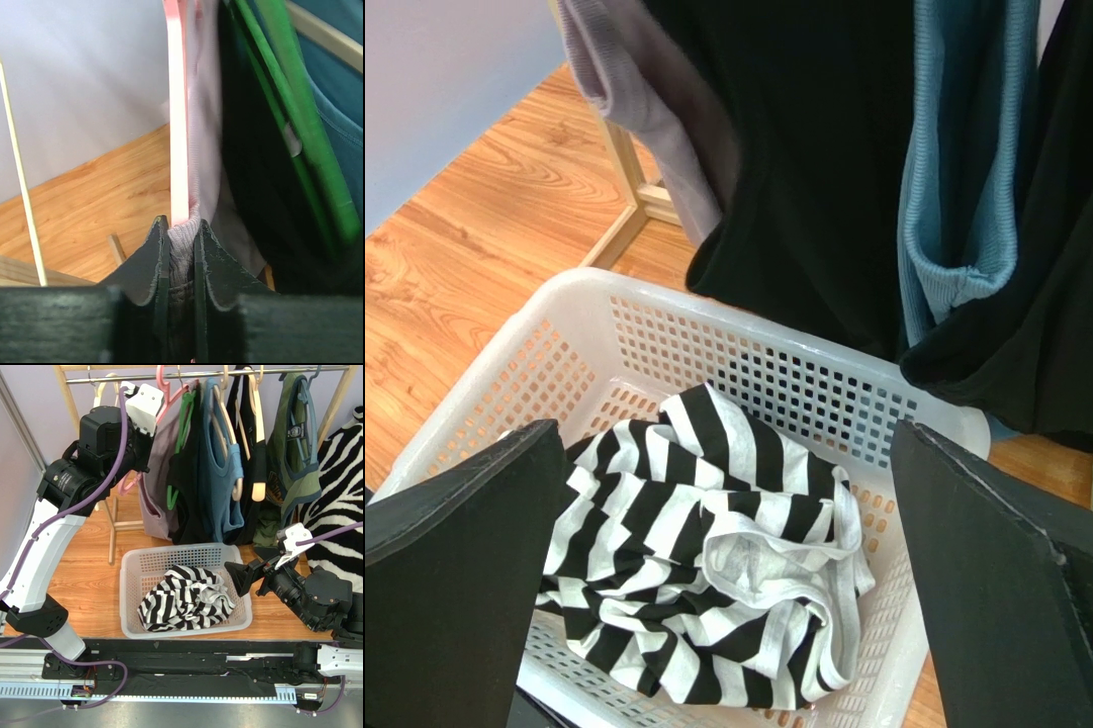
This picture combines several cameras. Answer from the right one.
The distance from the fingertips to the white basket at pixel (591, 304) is 39.2 centimetres.
